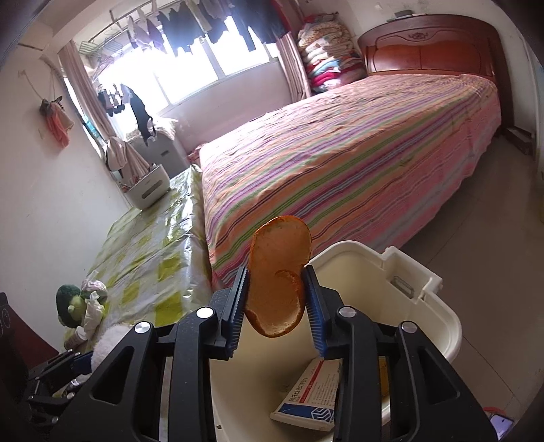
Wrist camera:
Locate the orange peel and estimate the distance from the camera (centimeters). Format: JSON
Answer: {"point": [277, 275], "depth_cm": 11.4}
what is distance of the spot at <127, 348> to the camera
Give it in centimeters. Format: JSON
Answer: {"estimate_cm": 5.1}
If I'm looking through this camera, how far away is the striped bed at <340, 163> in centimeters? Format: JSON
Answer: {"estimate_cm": 39.8}
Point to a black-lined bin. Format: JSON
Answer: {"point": null}
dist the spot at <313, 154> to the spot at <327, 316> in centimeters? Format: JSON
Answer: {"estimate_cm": 40.8}
